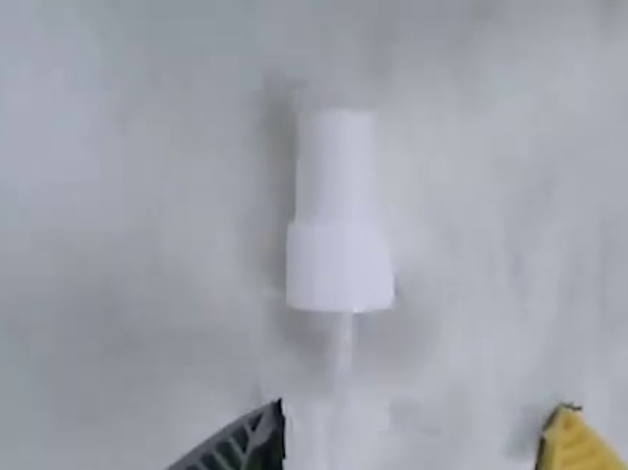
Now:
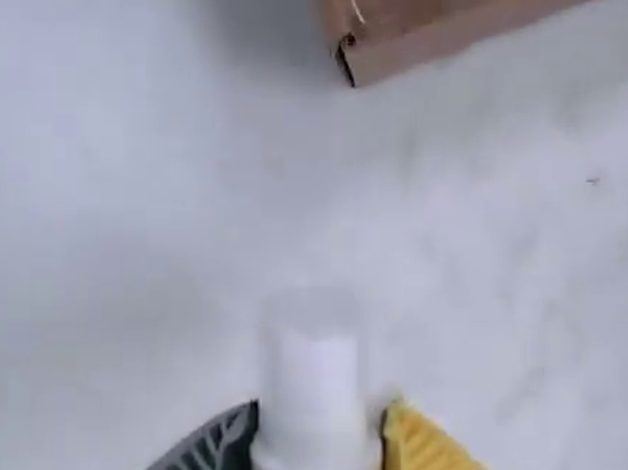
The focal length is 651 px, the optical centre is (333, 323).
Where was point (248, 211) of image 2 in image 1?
[161, 146]
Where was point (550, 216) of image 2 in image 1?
[575, 142]
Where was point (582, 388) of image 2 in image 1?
[607, 365]
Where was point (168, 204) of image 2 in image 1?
[49, 138]
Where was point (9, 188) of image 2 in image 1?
out of view
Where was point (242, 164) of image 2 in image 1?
[147, 77]
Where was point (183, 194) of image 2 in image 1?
[67, 123]
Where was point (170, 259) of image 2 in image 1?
[60, 215]
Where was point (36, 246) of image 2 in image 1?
out of view
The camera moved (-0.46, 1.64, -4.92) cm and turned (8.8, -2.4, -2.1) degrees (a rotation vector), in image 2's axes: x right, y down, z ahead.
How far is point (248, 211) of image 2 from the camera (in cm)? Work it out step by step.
Match in image 1: (161, 146)
Lens distortion: small
With the camera's turn undone = (161, 146) rotated by (-8.8, 2.4, 2.1) degrees = (199, 246)
Shift in x = 199 - 248 = -49 px
Pixels from centre = 199 - 333 = -134 px
Depth = (focal length · move right - pixels from centre · move ahead) / shift = (651 · (-0.46) - (-134) · (-4.92)) / (-49) = (-299.46 - 659.28) / (-49) = -958.74 / (-49) = 19.6 cm
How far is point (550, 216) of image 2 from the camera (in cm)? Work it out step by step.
Match in image 1: (575, 142)
Lens distortion: small
With the camera's turn undone = (575, 142) rotated by (-8.8, 2.4, 2.1) degrees = (604, 253)
Shift in x = 604 - 550 = 54 px
Pixels from centre = 604 - 333 = 271 px
Depth = (focal length · move right - pixels from centre · move ahead) / shift = (651 · (-0.46) - 271 · (-4.92)) / 54 = (-299.46 - (-1333.32)) / 54 = 1033.86 / 54 = 19.1 cm
